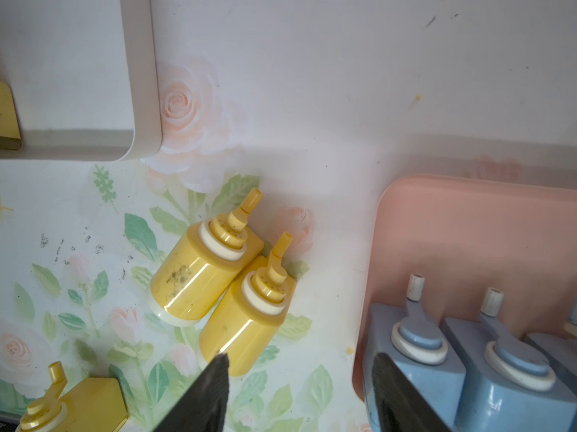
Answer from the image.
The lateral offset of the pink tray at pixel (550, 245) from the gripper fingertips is 205 mm right.
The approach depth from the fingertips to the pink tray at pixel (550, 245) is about 111 mm.
